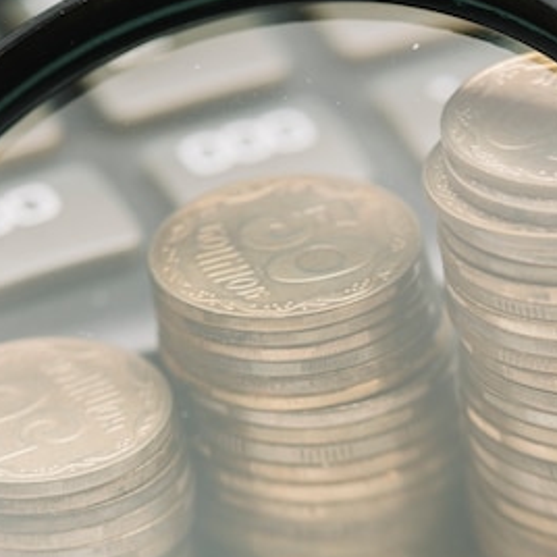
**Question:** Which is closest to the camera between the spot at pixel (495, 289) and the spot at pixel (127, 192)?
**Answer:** spot at pixel (495, 289)

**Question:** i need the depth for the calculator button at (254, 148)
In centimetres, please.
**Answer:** 25.8

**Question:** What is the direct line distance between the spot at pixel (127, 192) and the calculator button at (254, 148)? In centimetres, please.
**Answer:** 1.6

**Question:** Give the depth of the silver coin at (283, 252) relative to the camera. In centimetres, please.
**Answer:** 24.0

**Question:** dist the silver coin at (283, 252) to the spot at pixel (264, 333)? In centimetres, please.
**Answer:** 0.9

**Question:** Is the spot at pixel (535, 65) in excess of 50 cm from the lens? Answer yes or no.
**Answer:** No.

